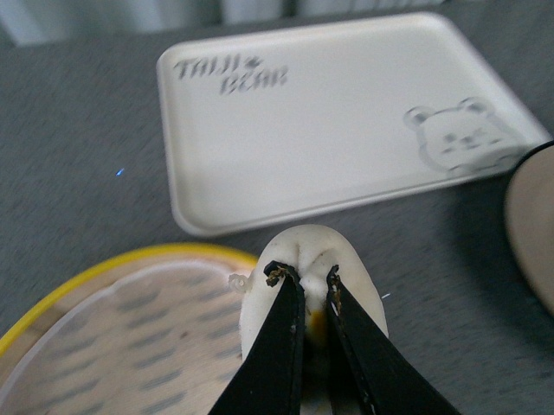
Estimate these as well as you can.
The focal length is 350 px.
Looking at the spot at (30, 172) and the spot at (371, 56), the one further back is the spot at (371, 56).
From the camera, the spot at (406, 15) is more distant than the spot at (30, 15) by 64 millimetres.
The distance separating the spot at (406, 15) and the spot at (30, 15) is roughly 487 millimetres.
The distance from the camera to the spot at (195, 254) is 230 millimetres.
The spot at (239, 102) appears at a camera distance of 384 millimetres.
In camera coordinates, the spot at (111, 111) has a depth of 376 millimetres.
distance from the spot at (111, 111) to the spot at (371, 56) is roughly 325 millimetres
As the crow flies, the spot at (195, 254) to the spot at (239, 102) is 216 millimetres.
